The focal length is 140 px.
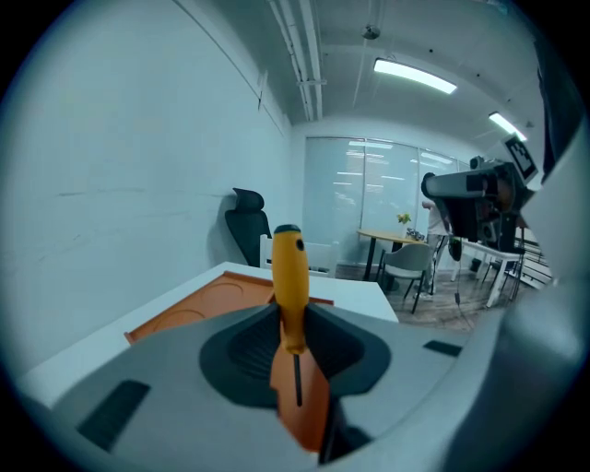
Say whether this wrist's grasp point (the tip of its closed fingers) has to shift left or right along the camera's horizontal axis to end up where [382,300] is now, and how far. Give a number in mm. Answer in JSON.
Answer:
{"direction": "right", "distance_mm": 243}

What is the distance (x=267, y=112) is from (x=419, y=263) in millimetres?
2308

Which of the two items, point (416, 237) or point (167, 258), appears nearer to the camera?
point (167, 258)

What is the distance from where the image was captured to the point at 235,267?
527 mm

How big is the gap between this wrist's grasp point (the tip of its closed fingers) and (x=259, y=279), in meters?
0.201

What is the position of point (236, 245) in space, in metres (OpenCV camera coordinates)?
(-0.462, 0.077, 1.087)

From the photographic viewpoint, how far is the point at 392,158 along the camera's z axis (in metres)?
2.099

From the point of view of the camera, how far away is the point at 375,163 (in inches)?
86.33

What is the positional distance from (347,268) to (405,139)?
2819 mm

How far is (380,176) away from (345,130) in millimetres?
1105

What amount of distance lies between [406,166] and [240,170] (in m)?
2.910

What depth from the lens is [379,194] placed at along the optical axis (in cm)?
227.9

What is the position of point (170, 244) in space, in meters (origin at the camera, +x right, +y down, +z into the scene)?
(-0.571, 0.040, 0.522)

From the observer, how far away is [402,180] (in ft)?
6.992

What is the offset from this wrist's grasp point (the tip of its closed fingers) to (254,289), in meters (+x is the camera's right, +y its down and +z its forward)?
(-0.086, 0.056, 0.157)

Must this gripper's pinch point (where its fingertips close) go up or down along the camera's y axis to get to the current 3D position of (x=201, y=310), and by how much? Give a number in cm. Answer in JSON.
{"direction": "down", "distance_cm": 7.2}

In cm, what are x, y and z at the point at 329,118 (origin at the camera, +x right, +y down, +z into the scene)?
(71.2, -230.2, 218.5)

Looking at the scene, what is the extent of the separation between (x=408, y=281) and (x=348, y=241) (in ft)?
4.165

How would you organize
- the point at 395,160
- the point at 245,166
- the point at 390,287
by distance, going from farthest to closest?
1. the point at 395,160
2. the point at 390,287
3. the point at 245,166

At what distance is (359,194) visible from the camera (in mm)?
2354

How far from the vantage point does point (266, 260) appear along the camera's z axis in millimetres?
681

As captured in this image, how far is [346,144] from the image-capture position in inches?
88.18

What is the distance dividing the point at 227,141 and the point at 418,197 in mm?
3175

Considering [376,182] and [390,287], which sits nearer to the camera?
[390,287]

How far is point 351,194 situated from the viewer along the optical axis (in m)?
2.384

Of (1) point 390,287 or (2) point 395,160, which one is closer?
(1) point 390,287

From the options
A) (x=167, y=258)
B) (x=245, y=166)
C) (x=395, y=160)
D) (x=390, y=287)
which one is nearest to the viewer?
(x=167, y=258)
